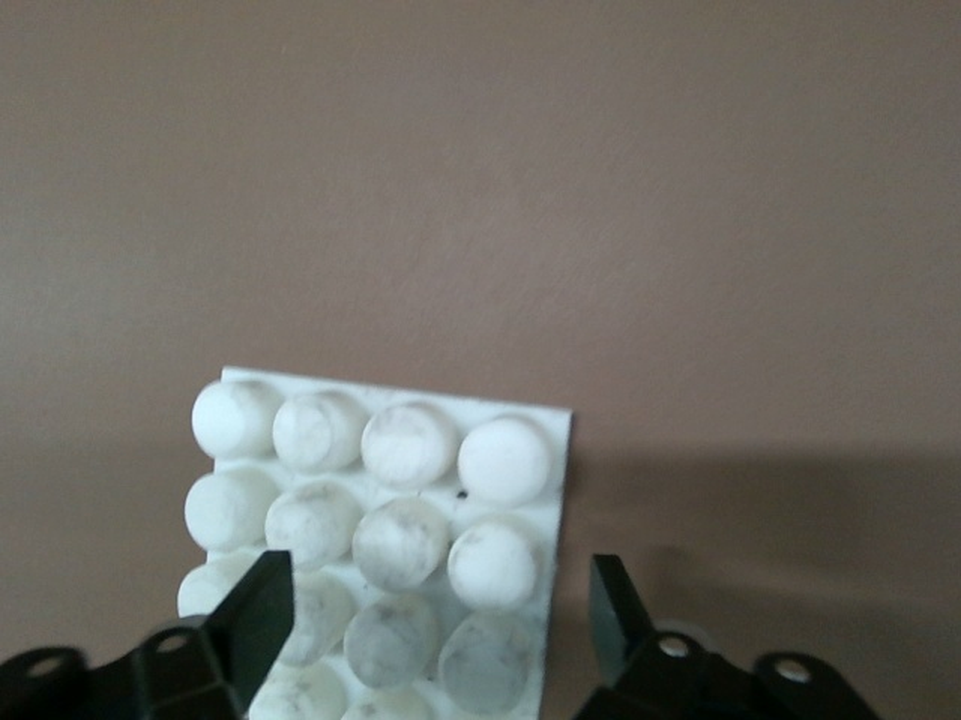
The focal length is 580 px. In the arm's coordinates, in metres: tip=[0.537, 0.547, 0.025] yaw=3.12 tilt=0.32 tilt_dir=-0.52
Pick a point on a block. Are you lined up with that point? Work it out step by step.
Block: pixel (412, 503)
Where the gripper would land: (457, 562)
Gap right in the image ≈ -0.018 m
Gap up in the image ≈ 0.016 m
Image right, in the arm's axes = (cos(yaw), sin(yaw)) = (cos(3.12), sin(3.12)) = (-1.000, 0.022)
Image up, in the arm's axes = (-sin(yaw), cos(yaw)) = (-0.022, -1.000)
Move = gap right × image right + gap up × image up = -0.018 × (-1.000, 0.022) + 0.016 × (-0.022, -1.000) = (0.018, -0.016) m
New position = tip + move = (0.537, 0.547) + (0.018, -0.016) = (0.555, 0.531) m
Distance to move = √(0.018² + (-0.016)²) = 0.024 m
Lined up (within 0.02 m)? 0.024 ≥ 0.02, so no
